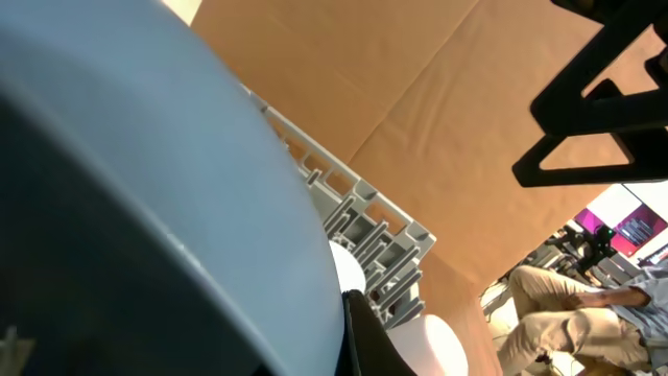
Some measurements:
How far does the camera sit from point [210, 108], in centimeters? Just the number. 6.6
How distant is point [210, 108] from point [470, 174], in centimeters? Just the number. 64.8
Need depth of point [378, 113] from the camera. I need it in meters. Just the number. 0.642
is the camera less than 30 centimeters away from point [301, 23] nope
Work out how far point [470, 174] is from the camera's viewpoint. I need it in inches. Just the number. 25.6
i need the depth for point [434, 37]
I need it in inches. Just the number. 22.9
